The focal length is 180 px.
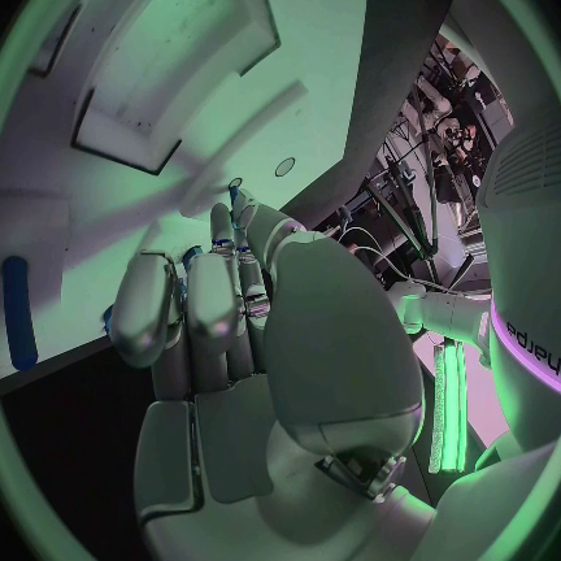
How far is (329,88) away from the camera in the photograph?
0.311 feet

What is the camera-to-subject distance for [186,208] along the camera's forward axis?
0.375 ft

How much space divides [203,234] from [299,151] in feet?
0.375

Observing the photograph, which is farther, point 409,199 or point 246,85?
point 409,199

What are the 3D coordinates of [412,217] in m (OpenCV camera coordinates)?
(0.521, -0.194, 0.555)

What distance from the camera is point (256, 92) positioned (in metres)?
0.072

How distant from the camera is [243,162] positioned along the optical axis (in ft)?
0.371

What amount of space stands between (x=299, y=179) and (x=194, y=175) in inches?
5.45

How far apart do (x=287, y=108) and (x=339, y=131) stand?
9.7cm

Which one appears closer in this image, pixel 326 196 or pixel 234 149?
pixel 234 149

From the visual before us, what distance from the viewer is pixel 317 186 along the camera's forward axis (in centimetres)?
27.4

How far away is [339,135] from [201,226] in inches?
6.63

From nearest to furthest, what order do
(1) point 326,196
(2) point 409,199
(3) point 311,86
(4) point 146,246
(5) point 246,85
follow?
(5) point 246,85, (3) point 311,86, (4) point 146,246, (1) point 326,196, (2) point 409,199

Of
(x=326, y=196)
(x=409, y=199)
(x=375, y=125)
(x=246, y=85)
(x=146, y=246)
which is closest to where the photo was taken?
(x=246, y=85)

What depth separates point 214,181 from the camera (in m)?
0.110

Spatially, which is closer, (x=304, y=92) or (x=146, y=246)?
(x=304, y=92)

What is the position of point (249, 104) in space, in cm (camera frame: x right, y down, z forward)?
(-1.7, -7.8, 7.7)

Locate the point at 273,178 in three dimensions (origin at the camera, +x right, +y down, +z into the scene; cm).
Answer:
(-0.7, -7.9, 15.8)

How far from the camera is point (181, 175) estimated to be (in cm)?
9.1

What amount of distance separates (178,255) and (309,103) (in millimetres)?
160

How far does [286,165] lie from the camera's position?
151 mm

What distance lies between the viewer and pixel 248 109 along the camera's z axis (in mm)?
80

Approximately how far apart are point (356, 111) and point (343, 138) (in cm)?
3.8
